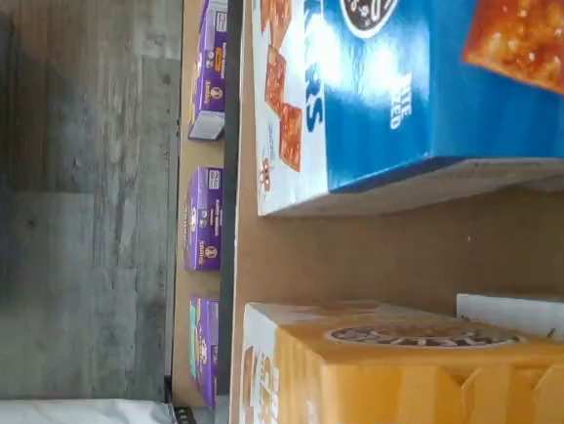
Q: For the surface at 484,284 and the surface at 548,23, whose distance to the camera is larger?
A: surface at 484,284
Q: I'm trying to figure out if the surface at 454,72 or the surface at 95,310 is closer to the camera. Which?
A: surface at 454,72
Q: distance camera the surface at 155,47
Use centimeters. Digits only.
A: 106
